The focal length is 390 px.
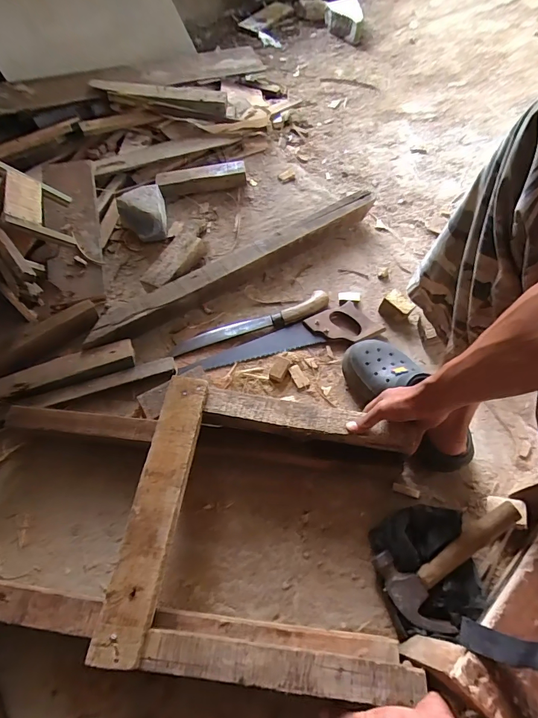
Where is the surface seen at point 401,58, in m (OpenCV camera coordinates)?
(0.538, -1.223, 1.601)

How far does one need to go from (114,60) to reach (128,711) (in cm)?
154.3

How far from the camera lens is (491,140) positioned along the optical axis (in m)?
1.308

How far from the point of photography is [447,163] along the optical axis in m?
1.220

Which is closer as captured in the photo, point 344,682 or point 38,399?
point 344,682

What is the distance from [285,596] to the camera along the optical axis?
0.587 m

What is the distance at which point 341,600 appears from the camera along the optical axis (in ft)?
1.917

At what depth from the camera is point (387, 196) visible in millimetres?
1109

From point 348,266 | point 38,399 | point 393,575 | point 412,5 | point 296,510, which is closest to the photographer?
point 393,575

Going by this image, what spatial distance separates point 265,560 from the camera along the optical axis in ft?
2.008

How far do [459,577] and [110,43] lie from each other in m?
1.539

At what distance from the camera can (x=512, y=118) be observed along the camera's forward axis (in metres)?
1.345

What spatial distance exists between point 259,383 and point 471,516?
1.394 feet

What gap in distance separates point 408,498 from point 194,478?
357mm

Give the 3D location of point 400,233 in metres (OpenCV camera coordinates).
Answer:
(0.342, -0.324, 1.020)

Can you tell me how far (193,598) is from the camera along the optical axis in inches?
23.42

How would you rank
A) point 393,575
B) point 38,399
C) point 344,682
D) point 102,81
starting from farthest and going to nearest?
point 102,81, point 38,399, point 393,575, point 344,682

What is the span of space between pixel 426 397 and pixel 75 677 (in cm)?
61.2

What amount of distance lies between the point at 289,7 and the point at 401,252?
134.4 centimetres

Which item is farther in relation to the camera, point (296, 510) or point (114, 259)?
point (114, 259)

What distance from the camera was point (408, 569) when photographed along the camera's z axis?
0.570 meters

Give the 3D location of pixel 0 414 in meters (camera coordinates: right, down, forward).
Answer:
(-0.508, 0.106, 0.746)

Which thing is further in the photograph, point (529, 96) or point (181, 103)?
point (529, 96)
